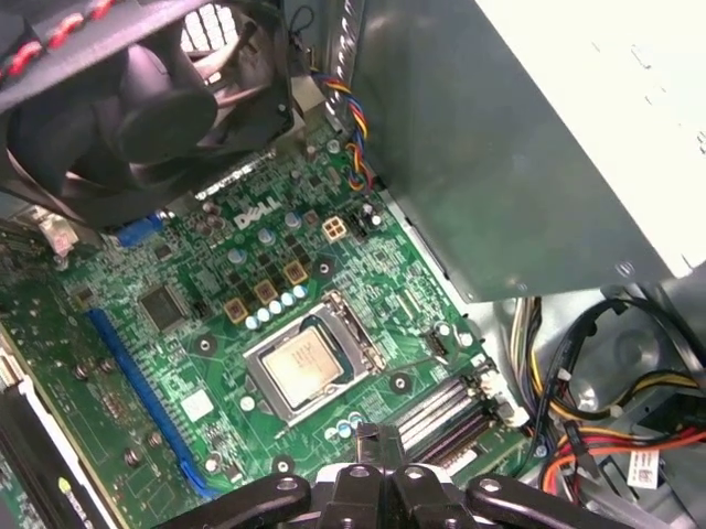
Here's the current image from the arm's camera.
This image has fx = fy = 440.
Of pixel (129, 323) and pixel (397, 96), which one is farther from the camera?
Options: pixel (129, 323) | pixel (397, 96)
pixel (129, 323)
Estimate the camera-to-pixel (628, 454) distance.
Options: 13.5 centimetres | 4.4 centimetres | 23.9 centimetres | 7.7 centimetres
23.9 centimetres
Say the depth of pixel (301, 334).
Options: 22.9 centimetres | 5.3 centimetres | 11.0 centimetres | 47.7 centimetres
22.9 centimetres
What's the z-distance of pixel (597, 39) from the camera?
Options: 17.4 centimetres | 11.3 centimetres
11.3 centimetres
